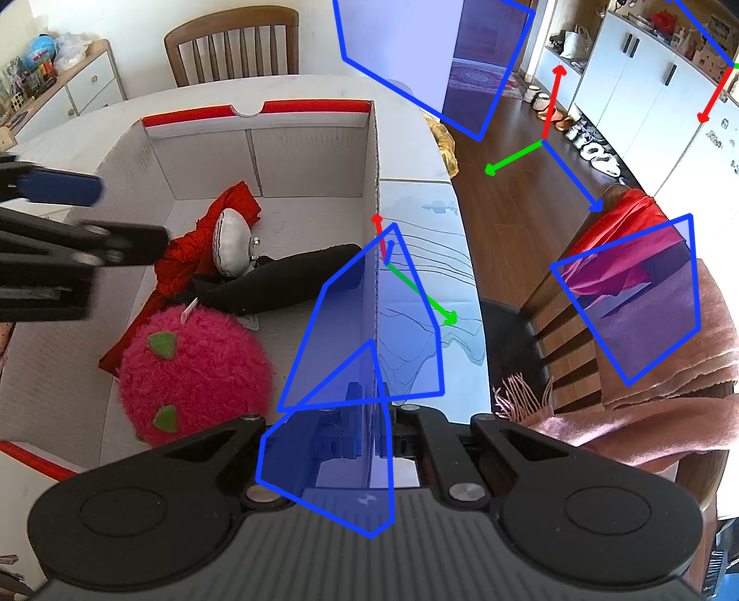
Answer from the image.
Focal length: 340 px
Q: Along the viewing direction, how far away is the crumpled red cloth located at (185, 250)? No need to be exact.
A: about 22cm
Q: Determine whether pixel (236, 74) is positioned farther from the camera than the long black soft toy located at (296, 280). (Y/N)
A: Y
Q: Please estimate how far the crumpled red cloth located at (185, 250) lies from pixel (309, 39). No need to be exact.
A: about 111cm
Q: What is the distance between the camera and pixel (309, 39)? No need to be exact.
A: about 91cm
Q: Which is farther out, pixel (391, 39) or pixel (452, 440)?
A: pixel (391, 39)
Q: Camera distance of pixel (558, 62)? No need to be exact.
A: about 177cm
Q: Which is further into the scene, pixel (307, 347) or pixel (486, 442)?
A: pixel (307, 347)
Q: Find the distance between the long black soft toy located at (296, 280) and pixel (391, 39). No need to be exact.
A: about 115cm
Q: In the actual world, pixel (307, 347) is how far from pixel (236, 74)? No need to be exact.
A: about 115cm
